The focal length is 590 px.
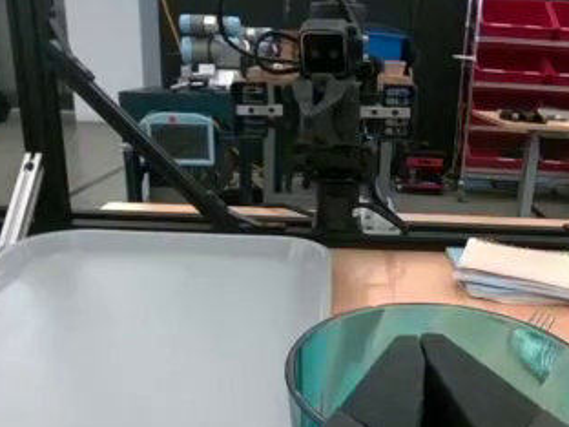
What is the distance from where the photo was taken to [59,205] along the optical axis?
2.542ft

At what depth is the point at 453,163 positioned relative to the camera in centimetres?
386.4

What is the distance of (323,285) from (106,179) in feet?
10.769

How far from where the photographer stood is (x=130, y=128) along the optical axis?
29.68 inches

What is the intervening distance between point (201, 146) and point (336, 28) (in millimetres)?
2384

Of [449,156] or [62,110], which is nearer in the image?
[62,110]

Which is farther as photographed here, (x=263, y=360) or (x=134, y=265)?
(x=134, y=265)

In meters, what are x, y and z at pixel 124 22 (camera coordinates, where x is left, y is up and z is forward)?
(1.027, 1.241, 4.162)

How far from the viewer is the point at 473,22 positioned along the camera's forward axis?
3634mm

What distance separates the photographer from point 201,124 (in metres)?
2.889

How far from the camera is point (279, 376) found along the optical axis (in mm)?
450

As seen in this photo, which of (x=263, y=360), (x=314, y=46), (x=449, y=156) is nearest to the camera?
(x=263, y=360)

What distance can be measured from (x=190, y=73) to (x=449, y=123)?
1745 mm

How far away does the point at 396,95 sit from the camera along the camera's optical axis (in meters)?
0.575

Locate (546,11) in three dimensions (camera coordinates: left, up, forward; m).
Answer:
(-1.572, 1.211, 3.497)

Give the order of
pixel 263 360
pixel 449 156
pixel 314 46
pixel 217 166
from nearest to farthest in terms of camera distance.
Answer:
pixel 263 360
pixel 314 46
pixel 217 166
pixel 449 156

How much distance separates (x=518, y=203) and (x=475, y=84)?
778 millimetres

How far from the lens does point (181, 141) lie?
2.914 m

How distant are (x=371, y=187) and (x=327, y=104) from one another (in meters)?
0.223

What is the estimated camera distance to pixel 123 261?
2.261 ft

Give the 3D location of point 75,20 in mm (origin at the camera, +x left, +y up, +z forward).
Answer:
(1348, 1251, 4197)

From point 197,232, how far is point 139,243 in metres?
0.075

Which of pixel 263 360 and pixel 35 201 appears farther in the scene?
pixel 35 201
